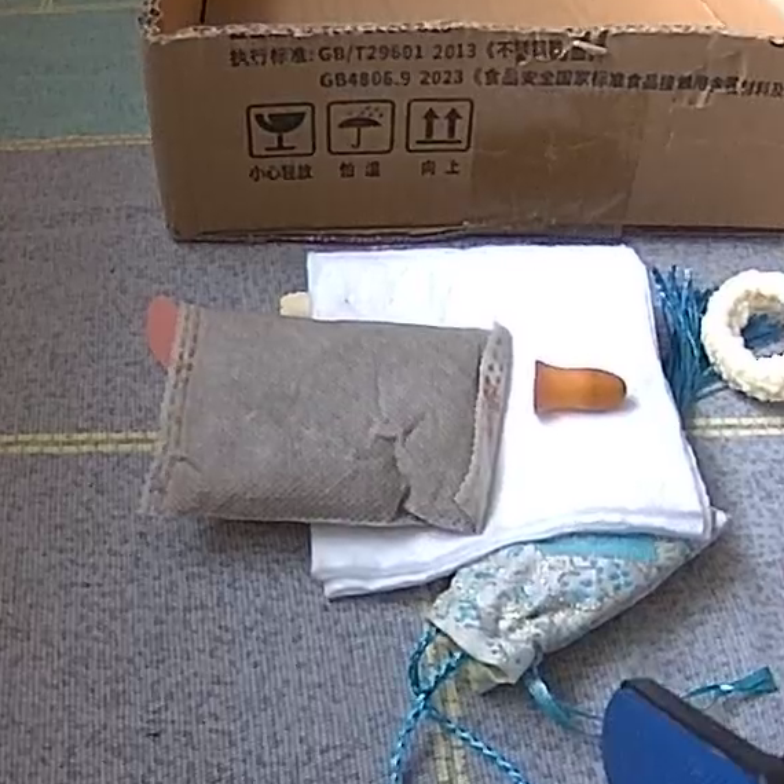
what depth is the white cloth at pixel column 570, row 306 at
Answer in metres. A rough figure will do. 0.27 metres.
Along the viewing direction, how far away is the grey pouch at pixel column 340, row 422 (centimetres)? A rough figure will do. 24 centimetres.
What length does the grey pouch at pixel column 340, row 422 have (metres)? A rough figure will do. 0.08 metres.
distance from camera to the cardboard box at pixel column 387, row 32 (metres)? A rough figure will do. 0.27 metres.
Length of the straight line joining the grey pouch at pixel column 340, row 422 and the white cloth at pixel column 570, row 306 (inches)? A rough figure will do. 3 inches.
